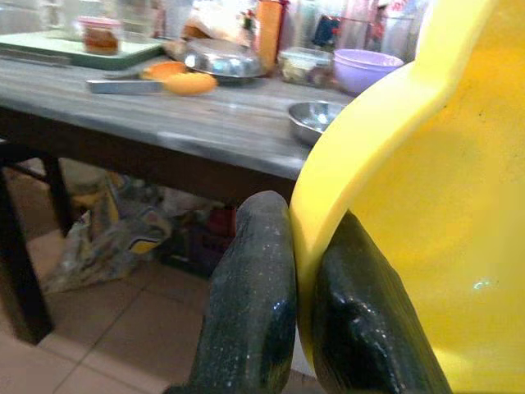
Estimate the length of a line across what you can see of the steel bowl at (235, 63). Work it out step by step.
Actual size ≈ 14.6 cm
Edges: (186, 51), (262, 70)
Size in the image = √((262 − 186)² + (70 − 51)²) = 78 px
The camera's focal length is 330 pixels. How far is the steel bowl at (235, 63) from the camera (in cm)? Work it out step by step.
Distance from the camera = focal length × actual size / size in the image = 330 × 14.6 / 78 = 61.8 cm
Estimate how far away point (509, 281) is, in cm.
13.8
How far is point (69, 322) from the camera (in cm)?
92.2
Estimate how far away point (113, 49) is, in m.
0.640
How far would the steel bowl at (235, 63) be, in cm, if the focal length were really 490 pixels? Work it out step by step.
Distance from the camera = focal length × actual size / size in the image = 490 × 14.6 / 78 = 91.7 cm
